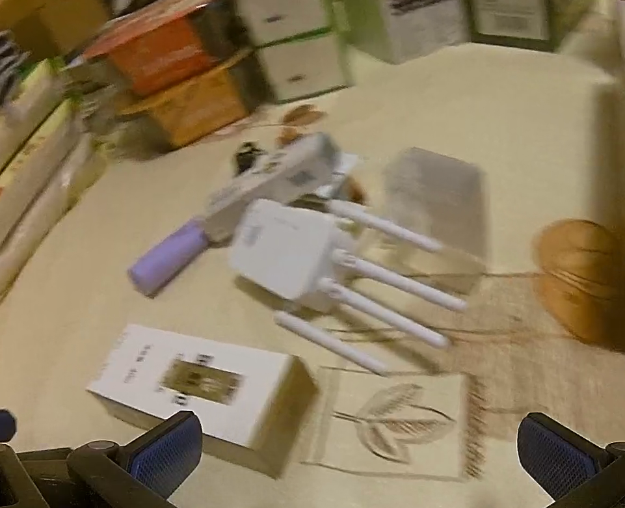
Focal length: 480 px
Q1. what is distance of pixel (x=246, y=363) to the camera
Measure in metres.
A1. Looks like 0.27 metres.

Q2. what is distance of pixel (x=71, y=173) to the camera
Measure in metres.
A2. Looks like 0.61 metres.

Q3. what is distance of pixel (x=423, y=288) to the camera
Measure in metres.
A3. Looks like 0.28 metres.

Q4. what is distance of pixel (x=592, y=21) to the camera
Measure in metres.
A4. Looks like 0.58 metres.

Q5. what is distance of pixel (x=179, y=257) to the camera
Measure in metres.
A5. Looks like 0.41 metres.

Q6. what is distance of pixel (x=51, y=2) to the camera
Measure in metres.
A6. Looks like 0.65 metres.

